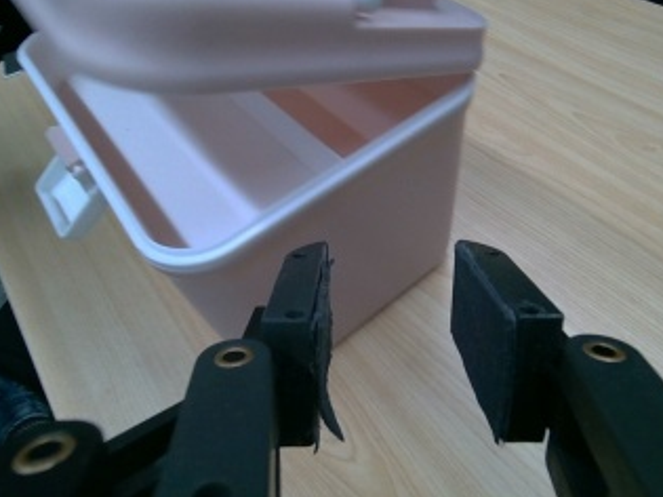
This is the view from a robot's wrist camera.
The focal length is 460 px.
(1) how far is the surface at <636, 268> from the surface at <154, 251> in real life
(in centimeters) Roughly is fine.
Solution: 27
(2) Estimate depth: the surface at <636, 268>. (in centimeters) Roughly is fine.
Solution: 27
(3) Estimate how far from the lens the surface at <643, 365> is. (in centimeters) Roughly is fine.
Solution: 6
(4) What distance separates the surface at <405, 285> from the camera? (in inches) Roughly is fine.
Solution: 11
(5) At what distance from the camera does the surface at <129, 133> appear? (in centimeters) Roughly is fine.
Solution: 24
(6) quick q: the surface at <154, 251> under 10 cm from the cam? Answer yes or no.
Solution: no
